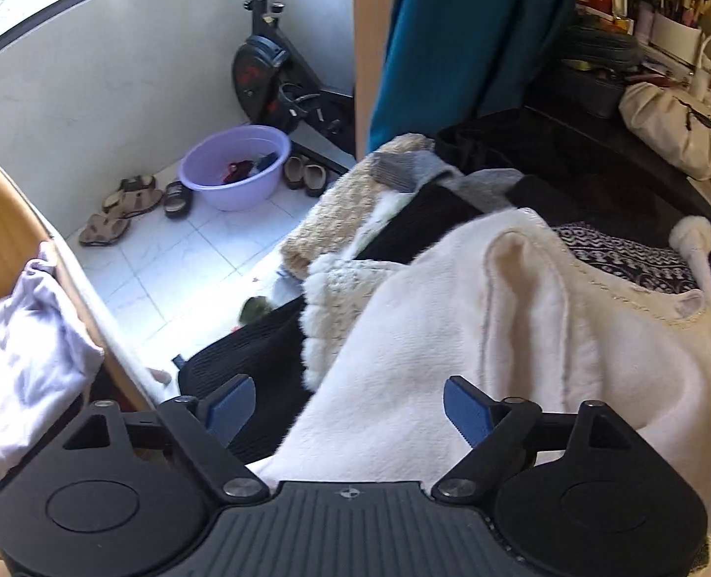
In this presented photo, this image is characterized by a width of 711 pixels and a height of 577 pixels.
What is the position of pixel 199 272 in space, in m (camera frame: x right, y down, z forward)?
(-0.535, -0.055, 1.174)

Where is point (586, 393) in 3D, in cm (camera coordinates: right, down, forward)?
(14.8, 6.7, 19.3)

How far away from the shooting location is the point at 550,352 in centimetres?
21.7

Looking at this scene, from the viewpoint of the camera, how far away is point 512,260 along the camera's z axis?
0.233 meters

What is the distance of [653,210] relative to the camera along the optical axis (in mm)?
390

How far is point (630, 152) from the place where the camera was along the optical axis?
41.9 centimetres

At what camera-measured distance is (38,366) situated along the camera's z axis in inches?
12.86

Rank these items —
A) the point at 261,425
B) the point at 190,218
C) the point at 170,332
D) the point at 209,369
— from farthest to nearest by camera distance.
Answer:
the point at 190,218
the point at 170,332
the point at 209,369
the point at 261,425

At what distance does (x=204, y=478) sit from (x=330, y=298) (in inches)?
11.73

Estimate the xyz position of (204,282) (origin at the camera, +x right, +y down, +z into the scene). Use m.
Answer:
(-0.505, -0.022, 1.154)

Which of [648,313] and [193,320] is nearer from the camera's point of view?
[648,313]

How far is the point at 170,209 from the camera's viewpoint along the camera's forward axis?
51.29 inches

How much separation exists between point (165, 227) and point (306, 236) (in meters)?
1.101

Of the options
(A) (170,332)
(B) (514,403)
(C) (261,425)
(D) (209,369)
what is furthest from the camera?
(A) (170,332)

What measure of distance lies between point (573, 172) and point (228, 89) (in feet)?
5.430

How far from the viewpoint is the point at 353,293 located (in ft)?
1.150

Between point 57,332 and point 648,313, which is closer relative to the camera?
point 648,313

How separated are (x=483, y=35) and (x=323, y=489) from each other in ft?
1.744

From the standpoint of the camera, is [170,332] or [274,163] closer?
[170,332]

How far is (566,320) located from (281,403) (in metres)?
0.272

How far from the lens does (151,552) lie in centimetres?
3.8

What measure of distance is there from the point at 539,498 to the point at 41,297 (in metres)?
0.601

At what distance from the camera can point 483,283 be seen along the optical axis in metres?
0.227
